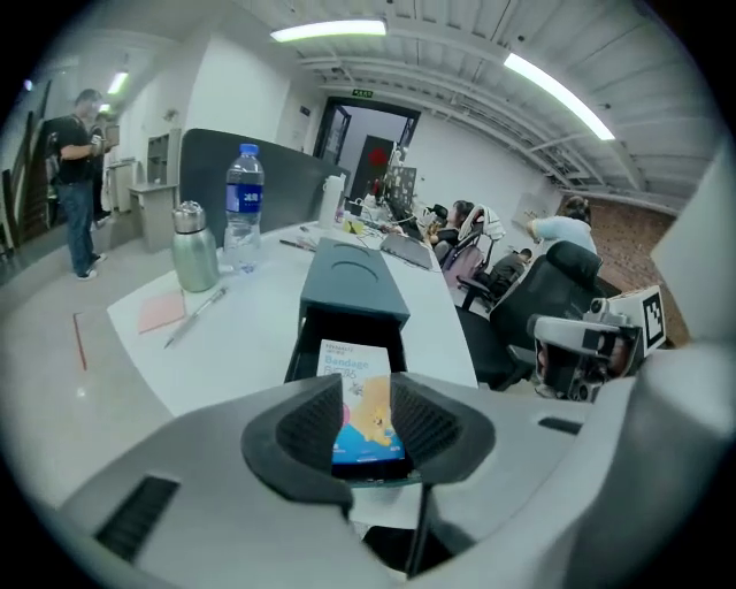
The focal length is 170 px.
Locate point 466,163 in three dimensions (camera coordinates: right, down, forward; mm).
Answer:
(1853, -2449, 2556)

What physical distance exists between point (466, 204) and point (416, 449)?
5.691 feet

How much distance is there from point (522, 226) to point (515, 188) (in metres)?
0.801

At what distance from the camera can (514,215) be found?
274.5 centimetres

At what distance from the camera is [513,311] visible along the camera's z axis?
86.3 cm

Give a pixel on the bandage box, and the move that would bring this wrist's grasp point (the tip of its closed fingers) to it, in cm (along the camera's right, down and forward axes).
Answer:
(351,365), offset (-2.8, 3.3, 9.0)

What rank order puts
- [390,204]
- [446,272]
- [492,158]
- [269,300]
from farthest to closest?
[492,158], [446,272], [390,204], [269,300]

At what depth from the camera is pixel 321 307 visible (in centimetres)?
21.1

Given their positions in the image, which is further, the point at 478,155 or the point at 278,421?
the point at 478,155

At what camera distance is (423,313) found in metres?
0.385

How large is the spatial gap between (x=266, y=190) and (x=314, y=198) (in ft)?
0.901

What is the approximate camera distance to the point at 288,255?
1.348 feet

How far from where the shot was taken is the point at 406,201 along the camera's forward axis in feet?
3.382

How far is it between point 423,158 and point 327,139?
2.031m

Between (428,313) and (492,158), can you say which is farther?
(492,158)

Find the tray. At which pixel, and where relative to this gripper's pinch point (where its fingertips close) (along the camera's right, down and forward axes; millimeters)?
(303, 346), offset (-83, 8, 78)

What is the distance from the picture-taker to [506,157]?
2261mm

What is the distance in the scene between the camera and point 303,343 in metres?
0.186

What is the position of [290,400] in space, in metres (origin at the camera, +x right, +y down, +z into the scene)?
(-0.037, 0.051, 0.071)
